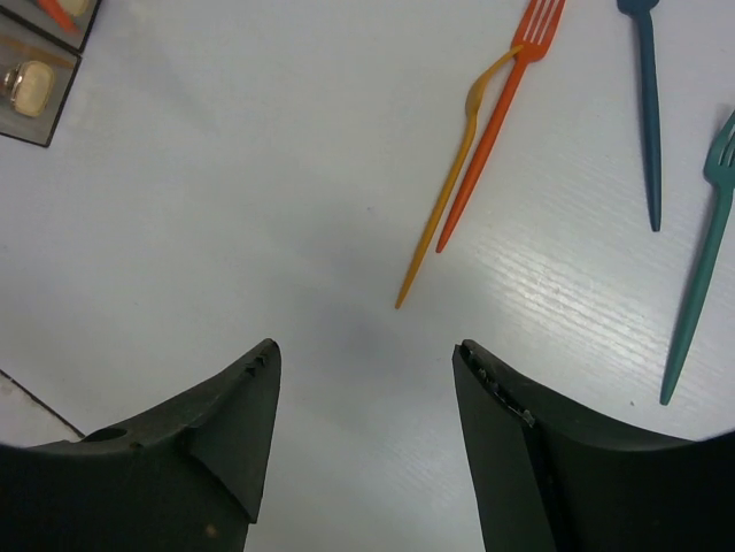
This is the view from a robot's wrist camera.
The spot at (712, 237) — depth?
25.2 centimeters
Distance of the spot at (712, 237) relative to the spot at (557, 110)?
11.4 centimeters
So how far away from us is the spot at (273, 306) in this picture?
31.4 centimeters
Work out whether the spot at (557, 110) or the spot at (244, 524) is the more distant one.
The spot at (557, 110)
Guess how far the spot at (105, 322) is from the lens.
34.4 centimeters
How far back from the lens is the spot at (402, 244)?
29.5 centimeters
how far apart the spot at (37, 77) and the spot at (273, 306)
24.2 centimeters
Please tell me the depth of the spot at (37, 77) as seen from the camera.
32.6 centimeters
